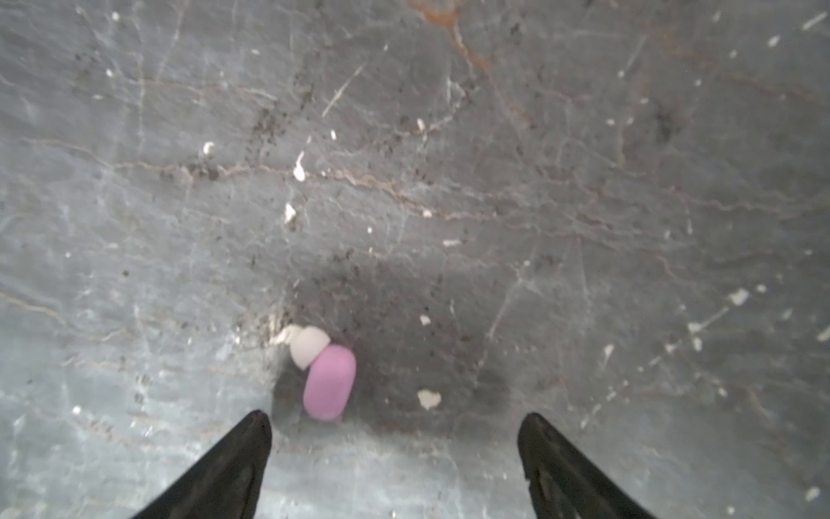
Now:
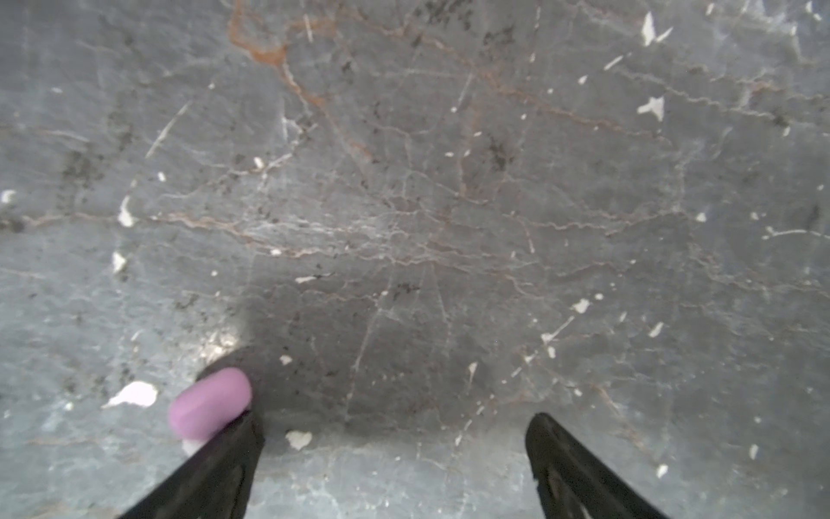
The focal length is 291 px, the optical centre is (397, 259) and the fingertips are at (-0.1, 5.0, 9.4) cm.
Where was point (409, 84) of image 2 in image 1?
[577, 46]
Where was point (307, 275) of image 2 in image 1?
[453, 238]
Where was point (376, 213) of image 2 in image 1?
[528, 180]
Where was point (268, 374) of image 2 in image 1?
[407, 332]
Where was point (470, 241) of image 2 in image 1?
[623, 216]
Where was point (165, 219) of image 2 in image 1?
[333, 176]
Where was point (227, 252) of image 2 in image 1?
[383, 211]
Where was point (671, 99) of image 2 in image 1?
out of view
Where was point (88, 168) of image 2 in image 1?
[273, 124]
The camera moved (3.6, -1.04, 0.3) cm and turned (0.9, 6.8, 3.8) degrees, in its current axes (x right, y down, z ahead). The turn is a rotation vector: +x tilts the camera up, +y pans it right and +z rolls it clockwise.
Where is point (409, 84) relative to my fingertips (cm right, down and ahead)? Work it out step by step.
Same point in image 1: (577, 46)
Lens distortion: small
Corrected for the turn = (577, 46) rotated by (-0.9, -6.8, -3.8) degrees = (518, 56)
Disparity in x = 518 - 409 = 109 px
Pixels from centre = 518 - 397 = 121 px
Depth = (focal length × move right - pixels from centre × move ahead) / disparity = (291 × 3.6 - 121 × 0.3) / 109 = (1047.6 - 36.3) / 109 = 1011.3 / 109 = 9.3 cm
Right of the camera ≈ 0.4 cm
Down from the camera ≈ -5.3 cm
From the fingertips = (right, down, depth) - fingertips = (0.4, -5.3, 9.3) - (-0.1, 5.0, 9.4) = (0.5, -10.3, -0.1) cm
Between the fingers? no
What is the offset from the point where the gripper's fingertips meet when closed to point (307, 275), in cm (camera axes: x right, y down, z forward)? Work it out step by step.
Same point in image 1: (453, 238)
Lens distortion: small
Corrected for the turn = (453, 238) rotated by (-0.9, -6.8, -3.8) degrees = (416, 240)
Disparity in x = 416 - 307 = 109 px
Pixels from centre = 416 - 397 = 19 px
Depth = (focal length × move right - pixels from centre × move ahead) / disparity = (291 × 3.6 - 19 × 0.3) / 109 = (1047.6 - 5.7) / 109 = 1041.9 / 109 = 9.6 cm
Right of the camera = (x - centre x) × depth / focal length = (307 - 397) × 9.6 / 291 = -3.0 cm
Down from the camera = (y - centre y) × depth / focal length = (275 - 259) × 9.6 / 291 = 0.5 cm
From the fingertips = (right, down, depth) - fingertips = (-3.0, 0.5, 9.6) - (-0.1, 5.0, 9.4) = (-2.9, -4.5, 0.2) cm
Between the fingers? no
